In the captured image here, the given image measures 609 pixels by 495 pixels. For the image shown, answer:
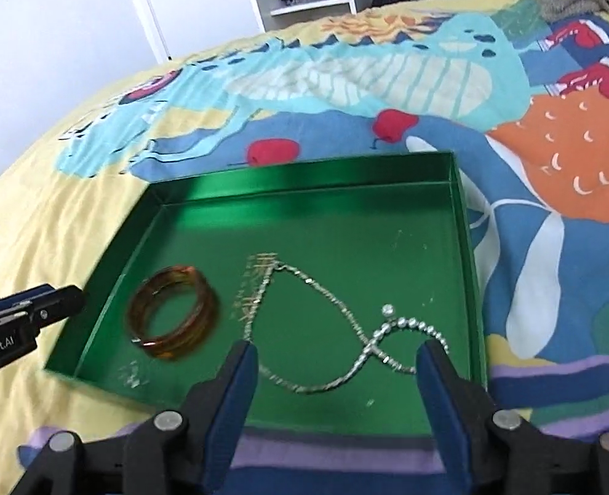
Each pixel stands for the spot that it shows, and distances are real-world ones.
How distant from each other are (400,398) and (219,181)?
0.841ft

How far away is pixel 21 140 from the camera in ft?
4.882

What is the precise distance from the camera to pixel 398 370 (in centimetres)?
20.4

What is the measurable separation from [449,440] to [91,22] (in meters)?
2.551

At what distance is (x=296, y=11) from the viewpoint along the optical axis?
1428mm

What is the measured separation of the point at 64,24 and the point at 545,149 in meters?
2.375

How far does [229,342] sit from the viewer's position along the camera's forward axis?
250 mm

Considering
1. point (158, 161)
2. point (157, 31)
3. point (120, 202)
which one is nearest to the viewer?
point (120, 202)

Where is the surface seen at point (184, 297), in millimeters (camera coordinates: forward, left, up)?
(288, 95, -39)

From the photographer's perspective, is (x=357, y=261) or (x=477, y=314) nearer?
(x=477, y=314)

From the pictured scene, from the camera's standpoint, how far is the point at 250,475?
0.184 metres

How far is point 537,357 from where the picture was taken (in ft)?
0.574

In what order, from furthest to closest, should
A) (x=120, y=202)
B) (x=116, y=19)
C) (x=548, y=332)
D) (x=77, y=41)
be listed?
(x=116, y=19)
(x=77, y=41)
(x=120, y=202)
(x=548, y=332)

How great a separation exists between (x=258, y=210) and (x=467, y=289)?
197 millimetres

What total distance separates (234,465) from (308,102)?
41.6 cm

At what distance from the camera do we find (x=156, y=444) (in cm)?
6.7

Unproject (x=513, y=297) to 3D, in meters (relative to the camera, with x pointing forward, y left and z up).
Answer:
(0.200, -0.125, -0.030)

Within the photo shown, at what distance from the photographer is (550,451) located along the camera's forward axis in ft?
0.183

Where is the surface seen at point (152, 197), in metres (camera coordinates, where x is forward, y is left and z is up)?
(0.375, 0.162, 0.053)

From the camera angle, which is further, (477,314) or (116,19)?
(116,19)

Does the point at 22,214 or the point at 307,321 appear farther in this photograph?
the point at 22,214

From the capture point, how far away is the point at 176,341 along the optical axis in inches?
9.90

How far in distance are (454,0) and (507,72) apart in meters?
0.611
